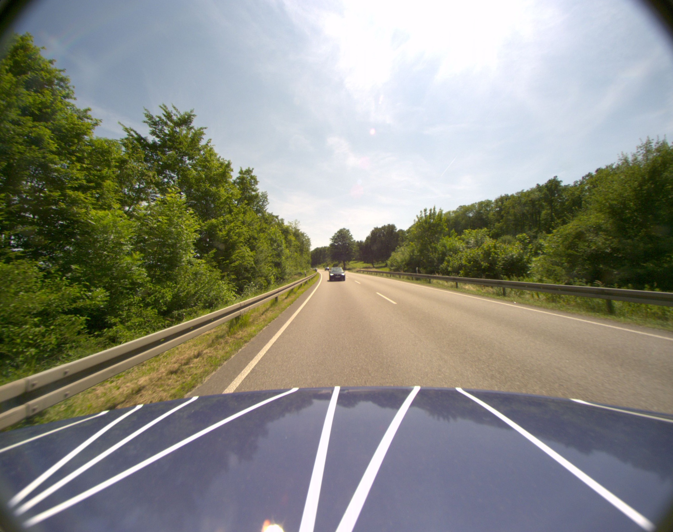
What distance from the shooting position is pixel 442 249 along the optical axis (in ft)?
78.1

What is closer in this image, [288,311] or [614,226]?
[288,311]

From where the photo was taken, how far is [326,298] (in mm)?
12809

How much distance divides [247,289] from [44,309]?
1133 centimetres

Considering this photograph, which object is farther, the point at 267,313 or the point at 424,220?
the point at 424,220

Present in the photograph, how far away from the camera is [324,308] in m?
9.64

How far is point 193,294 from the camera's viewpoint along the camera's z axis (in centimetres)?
700

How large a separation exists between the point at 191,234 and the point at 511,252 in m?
19.1

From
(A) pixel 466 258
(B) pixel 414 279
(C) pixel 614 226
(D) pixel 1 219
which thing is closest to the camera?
(D) pixel 1 219

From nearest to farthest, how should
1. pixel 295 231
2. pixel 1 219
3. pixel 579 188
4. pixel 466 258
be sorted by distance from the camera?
pixel 1 219 < pixel 466 258 < pixel 295 231 < pixel 579 188

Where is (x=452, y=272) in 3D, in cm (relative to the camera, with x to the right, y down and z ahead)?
(1003, 34, 2065)

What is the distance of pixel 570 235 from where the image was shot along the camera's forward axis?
11.6m

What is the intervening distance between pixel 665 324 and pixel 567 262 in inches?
237

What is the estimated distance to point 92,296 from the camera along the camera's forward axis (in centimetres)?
570

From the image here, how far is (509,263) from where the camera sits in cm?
1658

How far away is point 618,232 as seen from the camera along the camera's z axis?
34.2 feet

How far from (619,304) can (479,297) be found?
5.14m

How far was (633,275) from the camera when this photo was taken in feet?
29.1

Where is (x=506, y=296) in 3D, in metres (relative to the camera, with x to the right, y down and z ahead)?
(7.35, 1.21, 10.31)

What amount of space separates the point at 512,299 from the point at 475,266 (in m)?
7.88

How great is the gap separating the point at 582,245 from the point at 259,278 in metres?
19.1

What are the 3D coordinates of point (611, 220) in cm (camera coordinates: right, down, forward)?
(1230, -215, 1061)

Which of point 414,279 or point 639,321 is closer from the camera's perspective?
point 639,321
